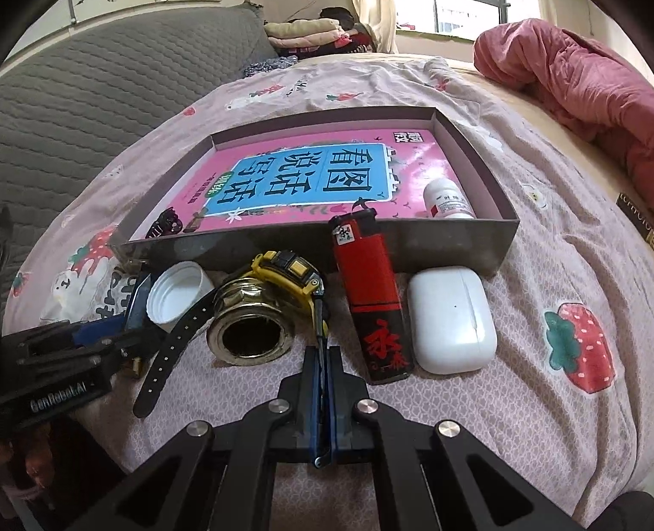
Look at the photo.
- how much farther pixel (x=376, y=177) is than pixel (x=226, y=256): 2in
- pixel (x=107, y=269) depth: 8in
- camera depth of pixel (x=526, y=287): 5in
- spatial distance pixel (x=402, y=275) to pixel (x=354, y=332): 2in
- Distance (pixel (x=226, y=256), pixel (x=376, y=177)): 5in
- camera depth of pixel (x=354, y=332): 5in
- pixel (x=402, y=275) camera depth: 6in
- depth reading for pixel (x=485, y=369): 4in
